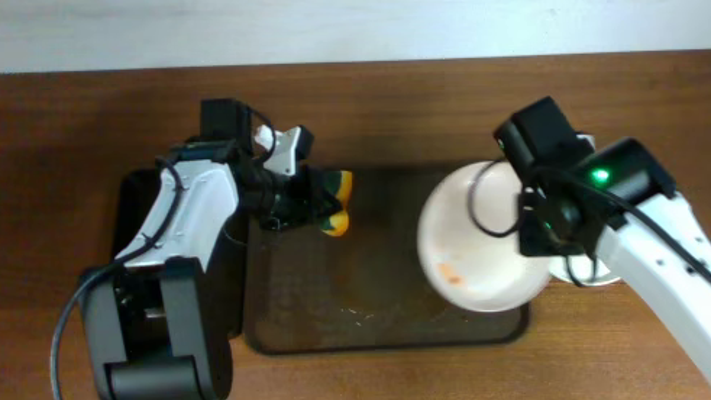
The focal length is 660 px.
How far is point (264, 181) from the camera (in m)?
0.796
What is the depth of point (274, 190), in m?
0.806
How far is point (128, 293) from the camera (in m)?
0.539
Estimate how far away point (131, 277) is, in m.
0.529
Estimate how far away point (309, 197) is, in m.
0.827
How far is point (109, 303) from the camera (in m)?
0.507
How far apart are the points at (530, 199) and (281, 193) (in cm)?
31.9
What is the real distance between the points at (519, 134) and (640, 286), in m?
0.176
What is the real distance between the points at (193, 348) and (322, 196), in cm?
42.1
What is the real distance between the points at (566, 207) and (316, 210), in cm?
41.3
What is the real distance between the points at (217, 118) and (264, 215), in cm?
12.9
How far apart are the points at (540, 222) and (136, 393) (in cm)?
40.4
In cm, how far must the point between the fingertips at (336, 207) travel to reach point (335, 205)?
0.9
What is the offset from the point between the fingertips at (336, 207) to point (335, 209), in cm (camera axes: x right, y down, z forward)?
0.0, 0.3, -1.1
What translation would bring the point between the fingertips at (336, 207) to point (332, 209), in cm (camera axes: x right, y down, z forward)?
-0.3, 0.3, -1.8
